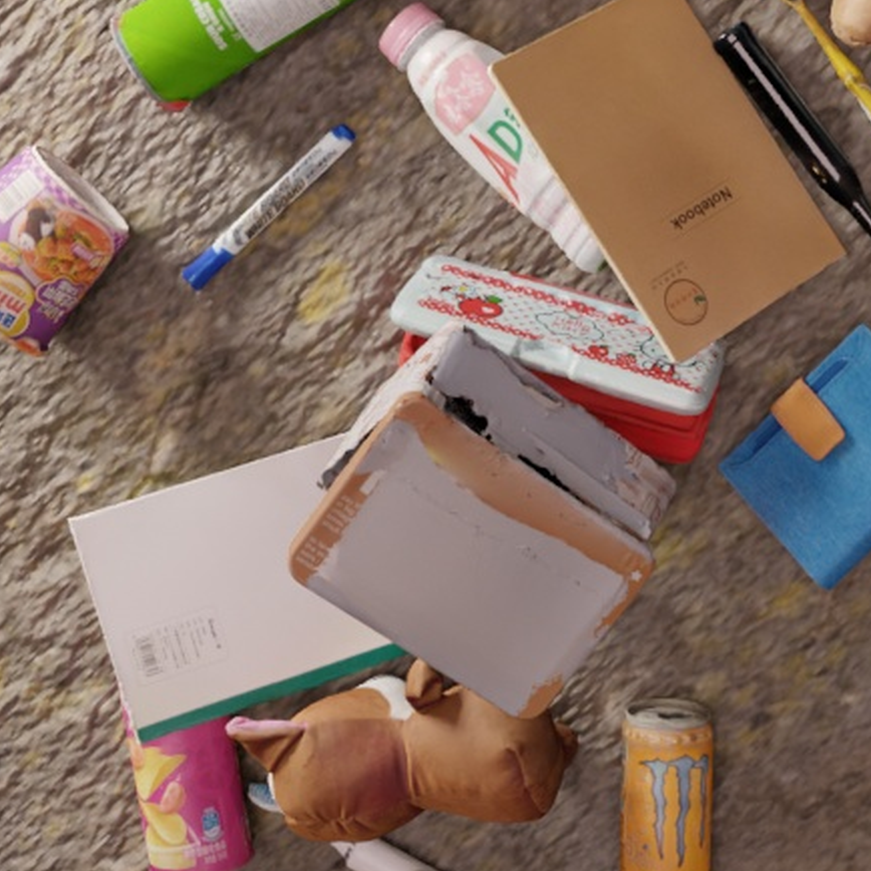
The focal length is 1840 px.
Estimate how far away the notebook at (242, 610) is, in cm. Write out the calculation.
Opposite edges: (67, 527), (339, 442)
True size across the line of sight ≈ 18.1 cm
Apparent size = sqrt((339 - 67)^2 + (527 - 442)^2) = 285 px
Depth = focal length * true size / apparent size = 1840 * 18.1 / 285 = 116.9 cm
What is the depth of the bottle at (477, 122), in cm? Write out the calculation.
Opposite edges: (409, 5), (595, 270)
True size across the line of sight ≈ 20.0 cm
Apparent size = sqrt((595 - 409)^2 + (270 - 5)^2) = 324 px
Depth = focal length * true size / apparent size = 1840 * 20.0 / 324 = 113.6 cm
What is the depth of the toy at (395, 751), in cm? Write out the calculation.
Opposite edges: (226, 729), (559, 691)
True size across the line of sight ≈ 21.1 cm
Apparent size = sqrt((559 - 226)^2 + (729 - 691)^2) = 335 px
Depth = focal length * true size / apparent size = 1840 * 21.1 / 335 = 115.9 cm
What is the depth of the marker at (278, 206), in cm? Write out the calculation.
Opposite edges: (187, 284), (351, 128)
True size across the line of sight ≈ 14.6 cm
Apparent size = sqrt((351 - 187)^2 + (284 - 128)^2) = 226 px
Depth = focal length * true size / apparent size = 1840 * 14.6 / 226 = 118.9 cm
